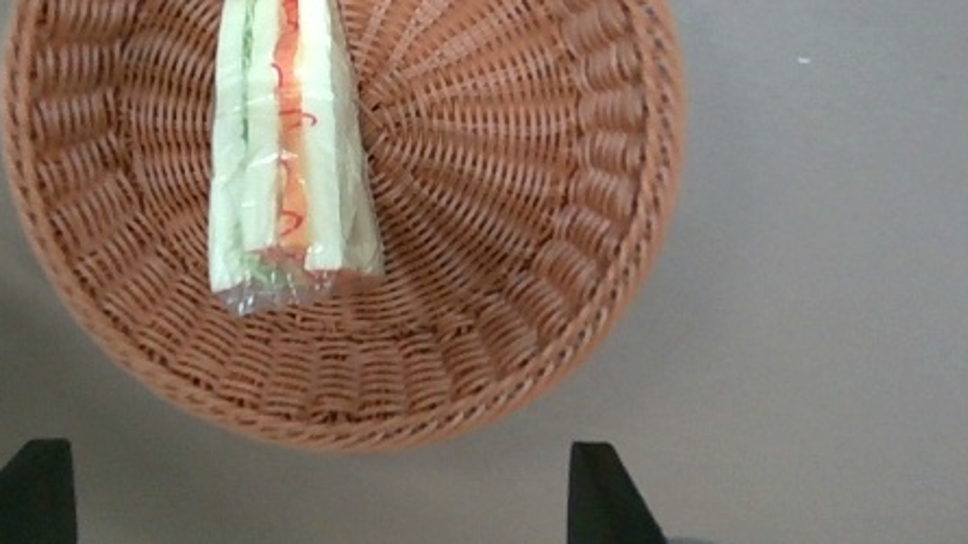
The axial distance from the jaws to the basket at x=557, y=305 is 0.214 m.
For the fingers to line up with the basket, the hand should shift 0.089 m to the right.
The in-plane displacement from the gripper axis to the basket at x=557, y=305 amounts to 0.089 m to the right and 0.039 m down.
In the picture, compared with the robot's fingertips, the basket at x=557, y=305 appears higher.
